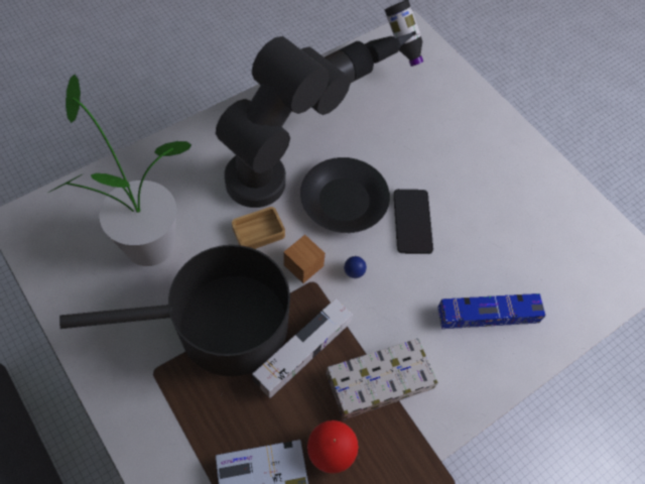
the bottle seen at x=403, y=27 z distance from camera (m)	1.39
the box seen at x=381, y=378 or the phone seen at x=412, y=222 nearer camera	box
direct distance the tray seen at x=259, y=228–the point at x=461, y=35 (m)	1.52
